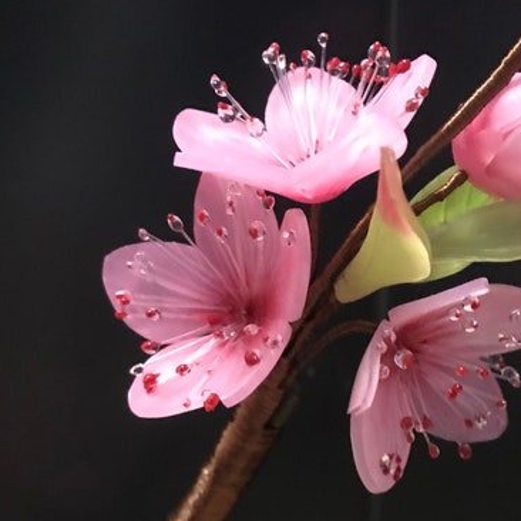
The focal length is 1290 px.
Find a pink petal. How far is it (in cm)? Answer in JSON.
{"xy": [205, 373], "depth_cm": 14.9}
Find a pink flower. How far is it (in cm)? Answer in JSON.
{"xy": [308, 124], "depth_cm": 15.4}
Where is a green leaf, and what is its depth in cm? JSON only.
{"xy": [501, 229], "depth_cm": 14.8}
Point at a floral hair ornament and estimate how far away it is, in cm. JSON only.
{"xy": [272, 313], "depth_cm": 15.0}
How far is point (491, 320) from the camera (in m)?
0.152
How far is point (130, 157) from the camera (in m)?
0.198
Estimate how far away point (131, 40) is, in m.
0.191
